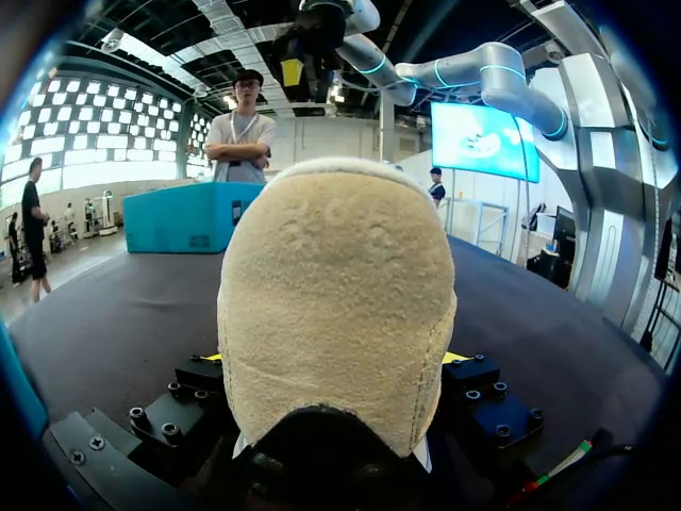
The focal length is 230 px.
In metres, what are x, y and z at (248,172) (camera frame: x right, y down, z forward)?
(-0.534, -0.520, 1.189)

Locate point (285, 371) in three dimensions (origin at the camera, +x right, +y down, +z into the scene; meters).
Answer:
(-0.012, 0.026, 0.047)

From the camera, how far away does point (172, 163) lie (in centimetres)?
474.1

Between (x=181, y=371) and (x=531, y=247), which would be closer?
(x=181, y=371)

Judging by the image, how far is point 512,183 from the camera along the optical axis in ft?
7.745

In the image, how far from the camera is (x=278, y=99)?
4720mm

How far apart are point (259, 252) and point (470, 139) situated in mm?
2110

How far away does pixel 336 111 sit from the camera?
5.599m

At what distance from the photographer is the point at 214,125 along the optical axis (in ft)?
3.364

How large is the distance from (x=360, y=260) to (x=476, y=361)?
69 millimetres

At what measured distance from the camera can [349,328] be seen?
49 mm

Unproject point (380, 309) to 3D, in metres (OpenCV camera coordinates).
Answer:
(0.009, 0.011, 0.050)

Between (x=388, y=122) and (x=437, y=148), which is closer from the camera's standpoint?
(x=437, y=148)

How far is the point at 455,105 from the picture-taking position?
145.0cm

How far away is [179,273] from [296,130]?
678.2 centimetres

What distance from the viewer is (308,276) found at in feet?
0.164

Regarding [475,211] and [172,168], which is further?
[172,168]

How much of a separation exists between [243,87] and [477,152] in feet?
5.991

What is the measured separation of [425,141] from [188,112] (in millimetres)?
6907

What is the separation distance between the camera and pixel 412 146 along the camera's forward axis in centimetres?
549.4

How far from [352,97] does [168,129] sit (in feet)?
17.935

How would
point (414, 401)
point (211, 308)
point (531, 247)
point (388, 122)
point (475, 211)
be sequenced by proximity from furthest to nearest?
point (388, 122) > point (475, 211) > point (531, 247) > point (211, 308) > point (414, 401)

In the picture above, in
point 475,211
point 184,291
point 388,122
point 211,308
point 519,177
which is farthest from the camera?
point 388,122
